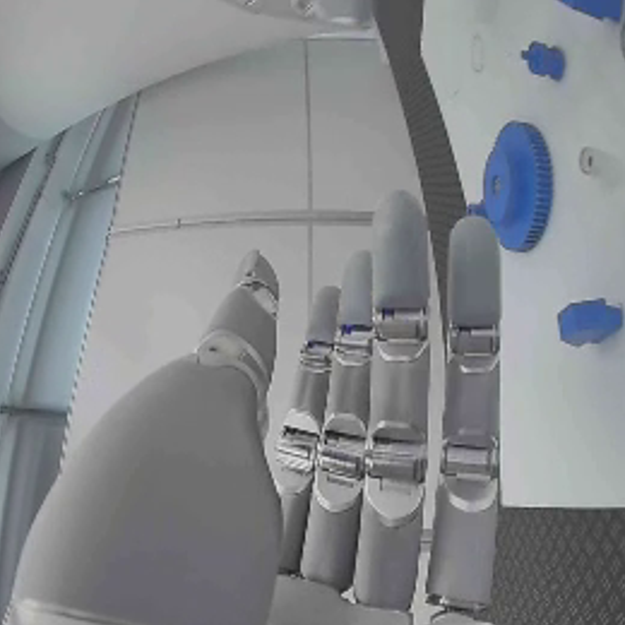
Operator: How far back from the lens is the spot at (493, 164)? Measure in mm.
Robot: 172 mm
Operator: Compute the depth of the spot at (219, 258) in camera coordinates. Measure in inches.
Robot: 42.1 in
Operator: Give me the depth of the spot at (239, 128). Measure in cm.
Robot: 125.9 cm
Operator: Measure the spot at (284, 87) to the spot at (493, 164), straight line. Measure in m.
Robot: 1.373 m
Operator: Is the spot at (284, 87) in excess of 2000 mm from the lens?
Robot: no
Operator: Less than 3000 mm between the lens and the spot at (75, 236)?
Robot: yes
